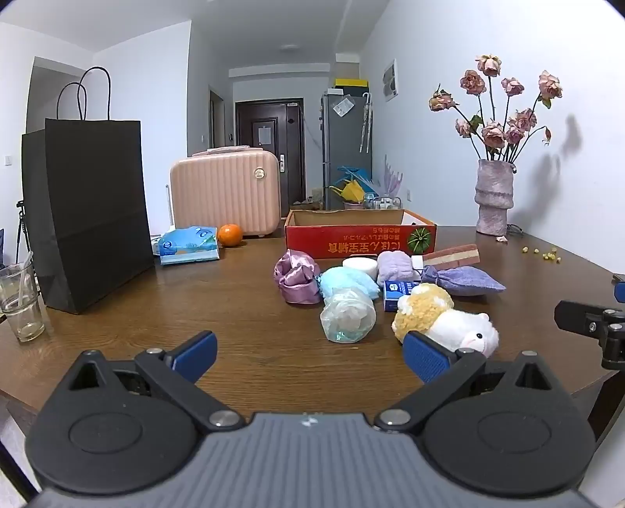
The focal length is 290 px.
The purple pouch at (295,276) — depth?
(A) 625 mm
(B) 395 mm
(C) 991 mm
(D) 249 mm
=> (B)
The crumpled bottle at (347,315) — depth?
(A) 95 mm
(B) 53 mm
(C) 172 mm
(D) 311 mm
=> (D)
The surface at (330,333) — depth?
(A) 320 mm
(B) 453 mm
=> (A)
